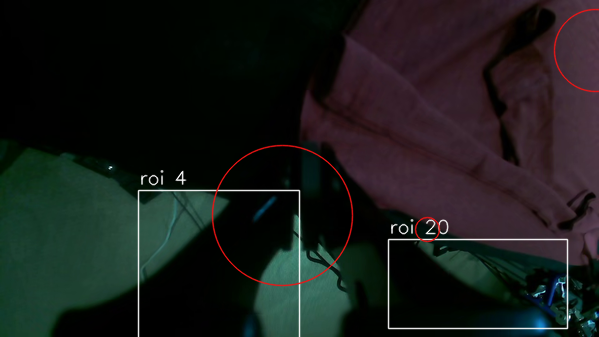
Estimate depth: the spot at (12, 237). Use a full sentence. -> The camera is separated from the spot at (12, 237) by 59.4 centimetres.
